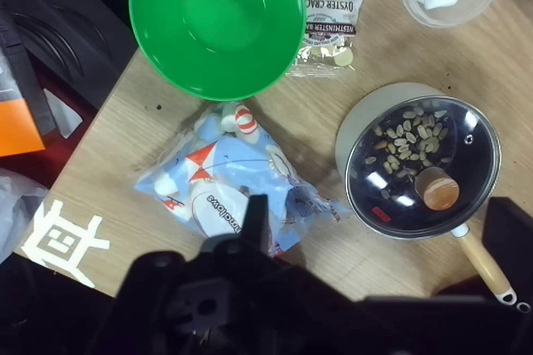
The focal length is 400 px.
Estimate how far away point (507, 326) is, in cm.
8.7
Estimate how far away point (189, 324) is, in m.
0.111
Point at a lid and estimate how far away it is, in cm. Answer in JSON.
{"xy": [432, 131], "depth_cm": 49.6}
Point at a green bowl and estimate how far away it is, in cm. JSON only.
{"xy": [217, 13], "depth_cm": 42.1}
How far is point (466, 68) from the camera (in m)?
0.479
